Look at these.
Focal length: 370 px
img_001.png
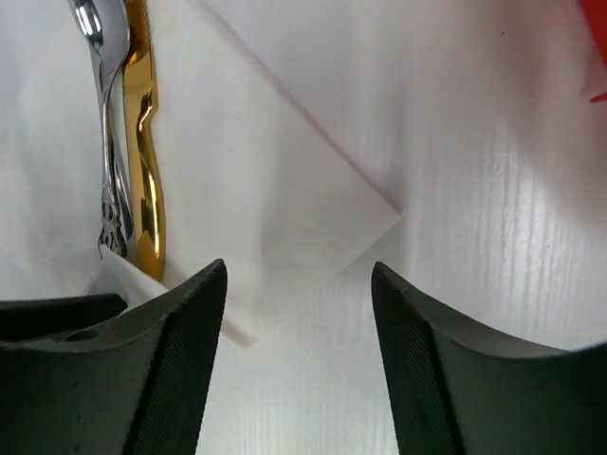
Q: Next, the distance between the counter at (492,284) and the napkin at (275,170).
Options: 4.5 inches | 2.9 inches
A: 4.5 inches
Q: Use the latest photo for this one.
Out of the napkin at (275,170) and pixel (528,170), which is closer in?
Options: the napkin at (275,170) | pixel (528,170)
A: pixel (528,170)
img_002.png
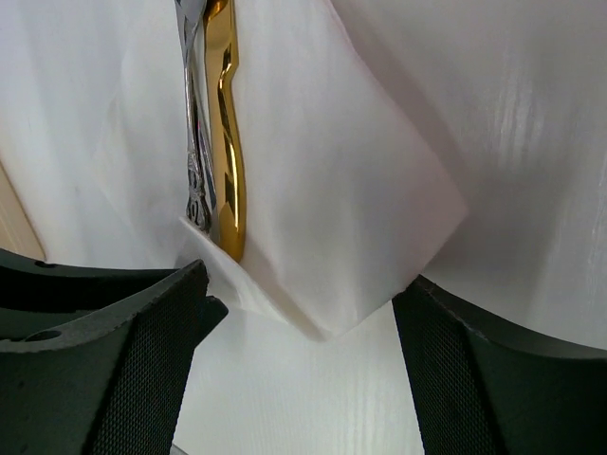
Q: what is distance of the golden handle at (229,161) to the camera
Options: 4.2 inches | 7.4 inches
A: 7.4 inches
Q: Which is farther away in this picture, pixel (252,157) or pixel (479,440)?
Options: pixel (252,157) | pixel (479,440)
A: pixel (252,157)
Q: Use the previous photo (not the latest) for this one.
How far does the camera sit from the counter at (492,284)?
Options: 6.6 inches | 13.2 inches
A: 6.6 inches
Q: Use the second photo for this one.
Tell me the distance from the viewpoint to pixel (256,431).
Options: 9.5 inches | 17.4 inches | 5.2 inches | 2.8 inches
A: 9.5 inches
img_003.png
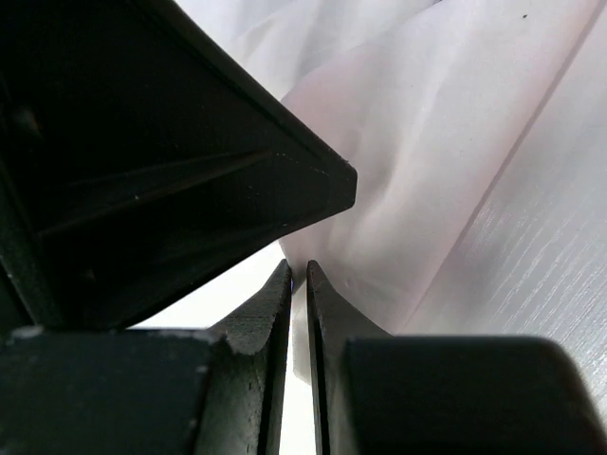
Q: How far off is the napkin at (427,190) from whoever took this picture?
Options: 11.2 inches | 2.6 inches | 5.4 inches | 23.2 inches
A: 5.4 inches
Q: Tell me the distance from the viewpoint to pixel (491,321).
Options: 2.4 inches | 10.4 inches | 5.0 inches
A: 5.0 inches
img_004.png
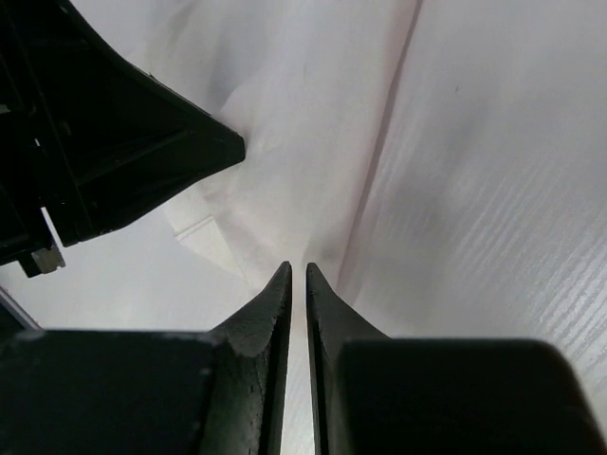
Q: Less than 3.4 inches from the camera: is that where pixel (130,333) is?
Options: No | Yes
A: Yes
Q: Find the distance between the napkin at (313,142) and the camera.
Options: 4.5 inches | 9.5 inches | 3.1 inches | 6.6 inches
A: 6.6 inches
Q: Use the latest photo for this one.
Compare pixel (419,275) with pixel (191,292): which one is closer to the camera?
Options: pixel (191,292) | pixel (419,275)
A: pixel (419,275)
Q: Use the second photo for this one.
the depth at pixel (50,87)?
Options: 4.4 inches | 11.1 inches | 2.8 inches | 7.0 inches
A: 11.1 inches
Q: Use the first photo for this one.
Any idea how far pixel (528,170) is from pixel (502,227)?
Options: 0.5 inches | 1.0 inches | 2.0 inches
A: 1.0 inches
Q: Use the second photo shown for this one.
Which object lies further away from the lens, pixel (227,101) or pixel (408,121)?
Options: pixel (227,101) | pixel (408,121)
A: pixel (227,101)
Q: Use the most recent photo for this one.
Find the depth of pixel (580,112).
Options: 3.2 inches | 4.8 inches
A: 4.8 inches
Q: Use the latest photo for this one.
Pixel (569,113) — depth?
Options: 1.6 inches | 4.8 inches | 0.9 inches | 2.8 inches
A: 4.8 inches
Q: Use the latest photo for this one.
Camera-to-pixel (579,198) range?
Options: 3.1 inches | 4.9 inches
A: 4.9 inches
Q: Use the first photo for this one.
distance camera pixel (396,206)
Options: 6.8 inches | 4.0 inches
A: 6.8 inches
